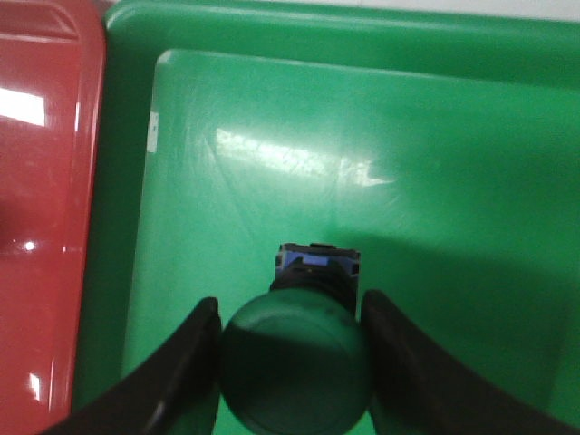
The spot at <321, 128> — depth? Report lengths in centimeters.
I'd say 21.5 cm.
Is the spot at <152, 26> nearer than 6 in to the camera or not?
No
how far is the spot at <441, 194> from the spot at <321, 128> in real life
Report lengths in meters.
0.064 m or so.
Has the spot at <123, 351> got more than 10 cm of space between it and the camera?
Yes
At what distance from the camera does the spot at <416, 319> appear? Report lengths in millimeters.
209 mm.
